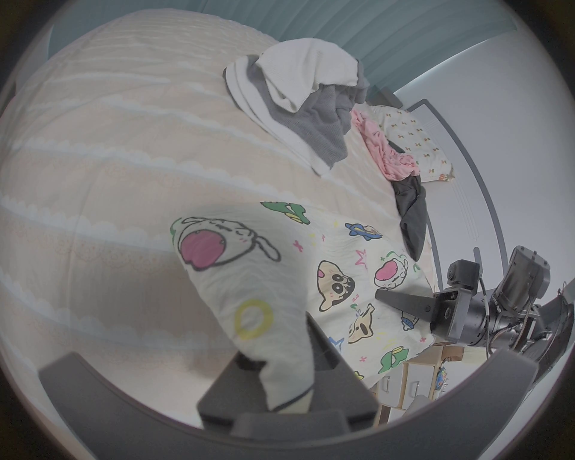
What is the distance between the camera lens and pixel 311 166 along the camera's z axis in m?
0.24

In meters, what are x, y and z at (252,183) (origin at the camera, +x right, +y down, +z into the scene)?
(-0.040, -0.053, 0.170)

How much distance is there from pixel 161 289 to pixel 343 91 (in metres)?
0.42

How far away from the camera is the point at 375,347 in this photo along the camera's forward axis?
12.2cm

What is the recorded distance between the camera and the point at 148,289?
90mm

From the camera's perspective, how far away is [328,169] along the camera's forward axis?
0.24 meters

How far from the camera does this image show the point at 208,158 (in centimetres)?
14.8

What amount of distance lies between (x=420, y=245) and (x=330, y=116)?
42.8cm

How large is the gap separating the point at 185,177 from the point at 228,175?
4.5 centimetres

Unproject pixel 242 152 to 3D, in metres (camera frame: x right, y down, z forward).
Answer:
(-0.056, -0.095, 0.174)

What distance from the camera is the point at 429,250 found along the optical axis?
0.66 m

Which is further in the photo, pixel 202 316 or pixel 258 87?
pixel 258 87

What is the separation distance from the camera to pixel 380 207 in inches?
13.78

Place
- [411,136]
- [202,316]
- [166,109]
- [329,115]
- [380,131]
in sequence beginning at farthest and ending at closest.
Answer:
[411,136], [380,131], [329,115], [166,109], [202,316]

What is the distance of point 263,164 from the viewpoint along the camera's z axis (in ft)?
0.61

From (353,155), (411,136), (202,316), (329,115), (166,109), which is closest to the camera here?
(202,316)

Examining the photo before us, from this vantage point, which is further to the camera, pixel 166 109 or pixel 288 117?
pixel 288 117

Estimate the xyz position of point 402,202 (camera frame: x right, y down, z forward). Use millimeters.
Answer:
(372, -89, 424)

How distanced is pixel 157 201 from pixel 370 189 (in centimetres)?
40.8

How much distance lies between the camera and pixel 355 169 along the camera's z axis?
34.0 centimetres

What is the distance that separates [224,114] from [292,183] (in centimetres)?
13.9

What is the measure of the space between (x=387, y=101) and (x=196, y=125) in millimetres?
1665

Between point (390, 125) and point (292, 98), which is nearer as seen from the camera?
point (292, 98)
